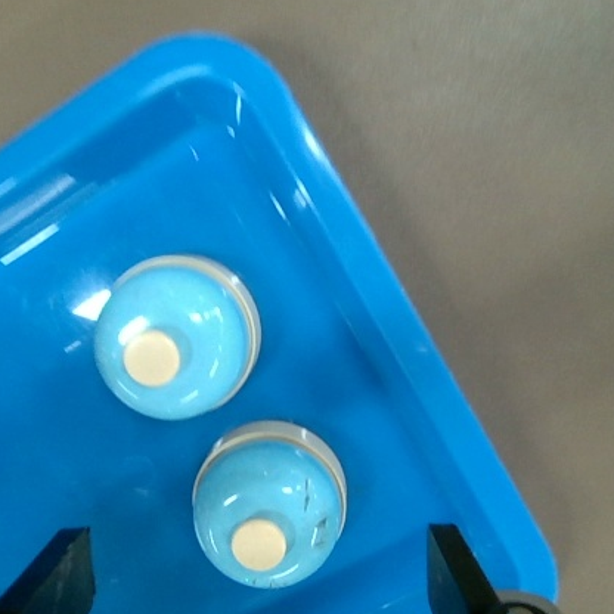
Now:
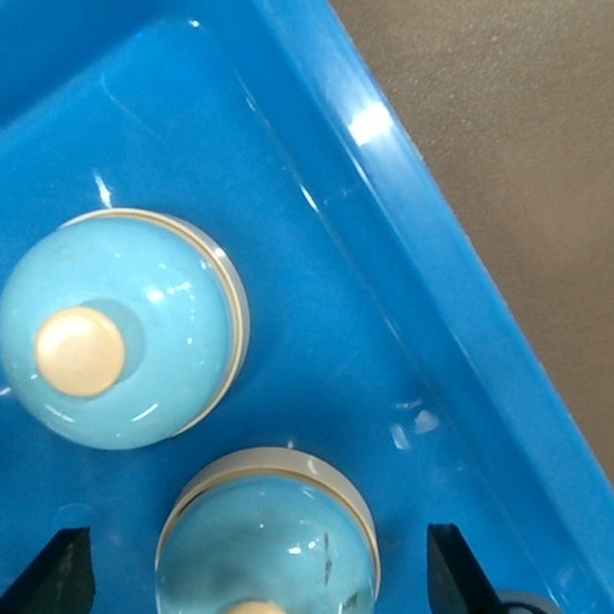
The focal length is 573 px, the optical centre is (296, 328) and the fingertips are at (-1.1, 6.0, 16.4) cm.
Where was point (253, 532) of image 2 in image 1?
[260, 476]
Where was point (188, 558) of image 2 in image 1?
[215, 492]
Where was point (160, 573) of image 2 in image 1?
[196, 503]
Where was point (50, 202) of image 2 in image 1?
[126, 248]
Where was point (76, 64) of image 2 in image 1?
[140, 159]
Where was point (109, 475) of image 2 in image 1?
[164, 437]
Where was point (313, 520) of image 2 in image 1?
[300, 470]
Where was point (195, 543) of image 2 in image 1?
[220, 483]
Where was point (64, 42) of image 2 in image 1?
[137, 146]
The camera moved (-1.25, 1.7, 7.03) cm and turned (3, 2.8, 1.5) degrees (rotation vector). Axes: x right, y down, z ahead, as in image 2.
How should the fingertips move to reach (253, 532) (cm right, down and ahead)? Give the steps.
Same point in image 1: (260, 476)
Lens distortion: small
With the camera's turn undone = (260, 476) rotated by (-3, -2.8, -1.5) degrees = (235, 510)
Shift in y = 510 - 532 = -22 px
Pixels from centre = 510 - 328 = 182 px
Depth = (focal length * move down - pixels from centre * move ahead) / shift = (573 * 1.7 - 182 * 7.03) / (-22) = (974.1 - 1279.46) / (-22) = -305.36 / (-22) = 13.9 cm
Right of the camera = (x - centre x) * depth / focal length = (253 - 296) * 13.9 / 573 = -1.0 cm
Down from the camera = (y - centre y) * depth / focal length = (532 - 328) * 13.9 / 573 = 4.9 cm
From the fingertips = (right, down, depth) - fingertips = (-1.0, 4.9, 13.9) - (-1.1, 6.0, 16.4) = (0.1, -1.1, -2.5) cm
Between the fingers? maybe
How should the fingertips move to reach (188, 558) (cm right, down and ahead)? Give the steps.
Same point in image 1: (215, 492)
Lens distortion: small
With the camera's turn undone = (215, 492) rotated by (-3, -2.8, -1.5) degrees = (189, 529)
Shift in y = 529 - 558 = -29 px
Pixels from centre = 529 - 328 = 201 px
Depth = (focal length * move down - pixels from centre * move ahead) / shift = (573 * 1.7 - 201 * 7.03) / (-29) = (974.1 - 1413.03) / (-29) = -438.93 / (-29) = 15.1 cm
Right of the camera = (x - centre x) * depth / focal length = (188 - 296) * 15.1 / 573 = -2.8 cm
Down from the camera = (y - centre y) * depth / focal length = (558 - 328) * 15.1 / 573 = 6.1 cm
From the fingertips = (right, down, depth) - fingertips = (-2.8, 6.1, 15.1) - (-1.1, 6.0, 16.4) = (-1.7, 0.1, -1.3) cm
Between the fingers? yes
